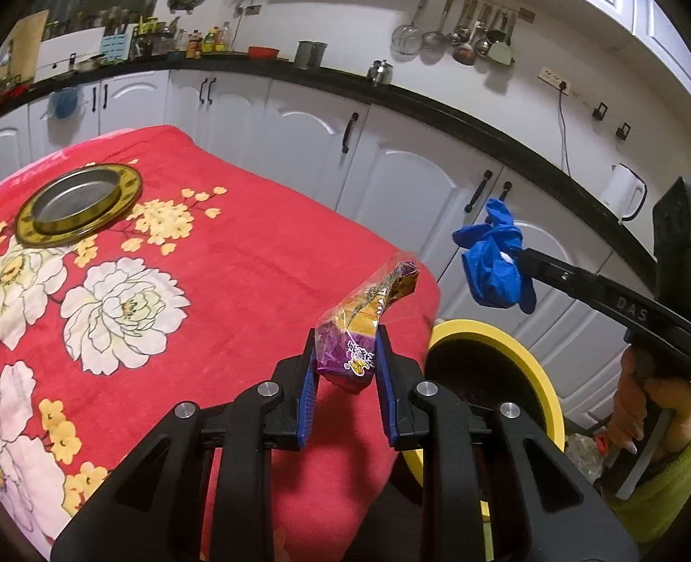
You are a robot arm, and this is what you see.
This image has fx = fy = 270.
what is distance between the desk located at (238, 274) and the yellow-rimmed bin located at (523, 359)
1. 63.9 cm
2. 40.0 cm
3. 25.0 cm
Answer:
2. 40.0 cm
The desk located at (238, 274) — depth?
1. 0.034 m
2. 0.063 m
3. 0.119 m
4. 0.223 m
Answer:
4. 0.223 m
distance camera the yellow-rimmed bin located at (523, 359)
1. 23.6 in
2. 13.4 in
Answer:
2. 13.4 in
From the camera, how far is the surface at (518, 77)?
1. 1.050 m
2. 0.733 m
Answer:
2. 0.733 m
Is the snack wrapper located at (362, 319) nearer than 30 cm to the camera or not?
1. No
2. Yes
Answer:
2. Yes
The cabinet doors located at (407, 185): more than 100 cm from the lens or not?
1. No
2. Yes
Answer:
1. No
